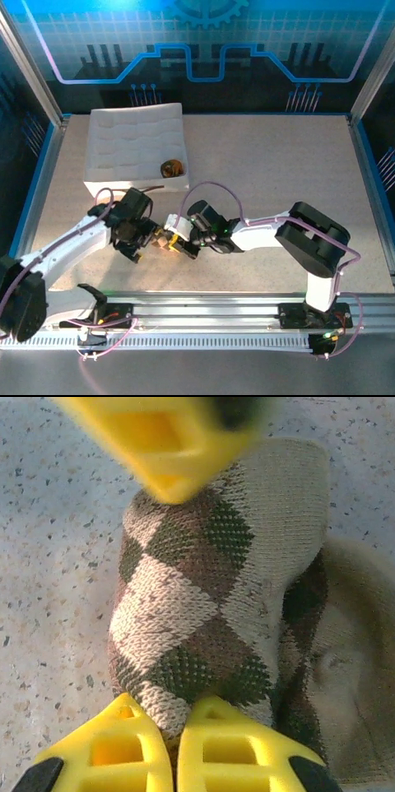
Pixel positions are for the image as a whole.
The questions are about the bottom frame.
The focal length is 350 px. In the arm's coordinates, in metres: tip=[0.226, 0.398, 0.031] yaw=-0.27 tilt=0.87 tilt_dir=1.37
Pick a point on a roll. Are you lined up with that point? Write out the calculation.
Roll: pixel (187, 605)
Going straight down, the gripper lands at: (181, 723)
Error right in the picture: about 0.004 m
Error up in the picture: about 0.025 m
Picture right, in the arm's axes = (cos(yaw), sin(yaw)) = (cos(-0.27), sin(-0.27)) = (0.964, -0.267)
Picture up, in the arm's axes = (-sin(yaw), cos(yaw)) = (0.267, 0.964)
Move = error right * picture right + error up * picture up = 0.004 * (0.964, -0.267) + 0.025 * (0.267, 0.964) = (0.011, 0.023) m
New position = tip + move = (0.226, 0.398) + (0.011, 0.023) = (0.237, 0.421) m
Length of the move = sqrt(0.011^2 + 0.023^2) = 0.025 m
Lined up (within 0.02 m)? 0.025 >= 0.02, so no
